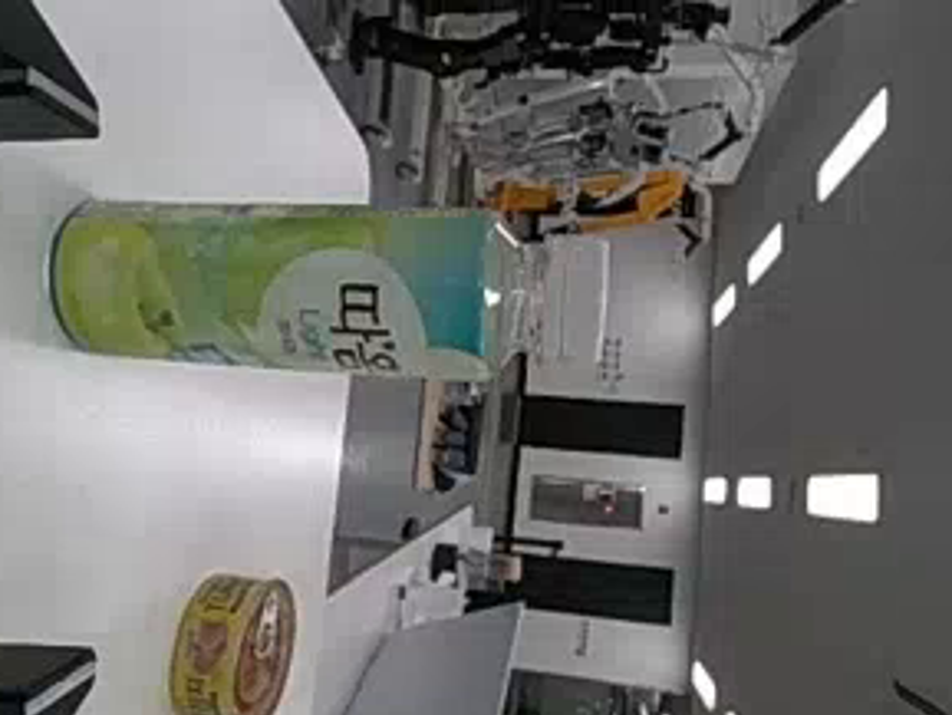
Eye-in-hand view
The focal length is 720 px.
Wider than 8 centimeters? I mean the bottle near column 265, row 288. no
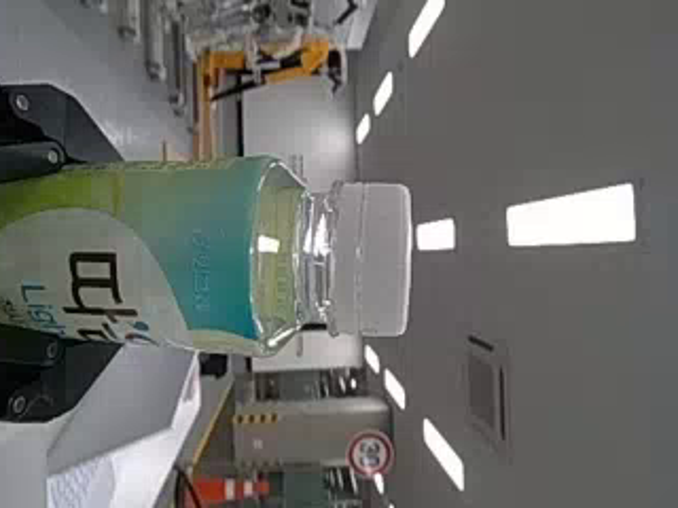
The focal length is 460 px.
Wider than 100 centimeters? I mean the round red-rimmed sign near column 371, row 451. no
